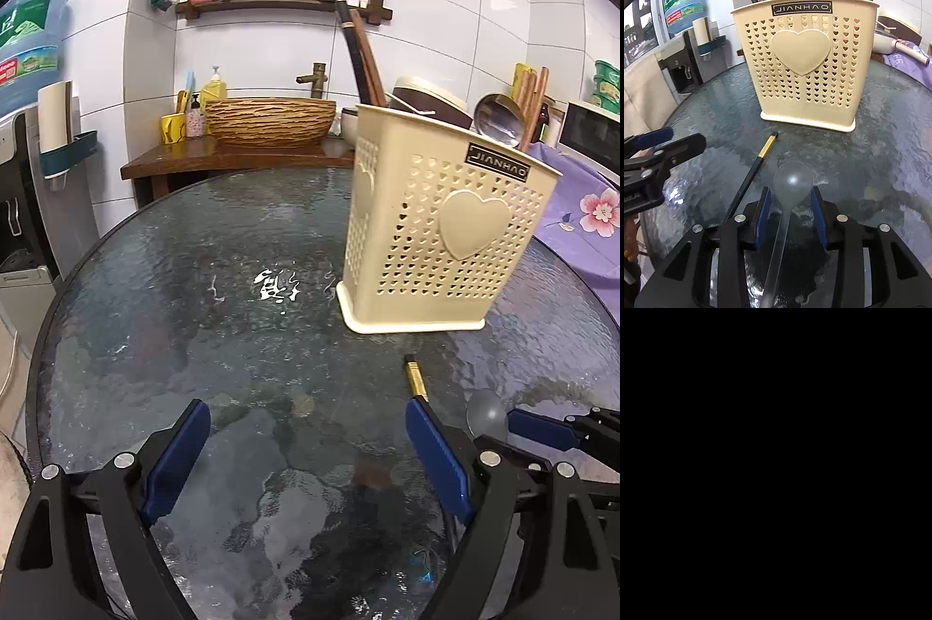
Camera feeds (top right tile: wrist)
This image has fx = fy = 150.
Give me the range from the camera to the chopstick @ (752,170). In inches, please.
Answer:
6.1
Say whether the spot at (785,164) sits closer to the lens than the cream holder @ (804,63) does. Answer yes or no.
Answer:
no
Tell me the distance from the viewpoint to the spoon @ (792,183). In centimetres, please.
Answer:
14.2
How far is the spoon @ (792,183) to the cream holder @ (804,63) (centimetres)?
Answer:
12.0
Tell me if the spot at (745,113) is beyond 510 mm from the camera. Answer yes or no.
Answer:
no
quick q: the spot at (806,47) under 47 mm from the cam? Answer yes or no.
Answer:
no
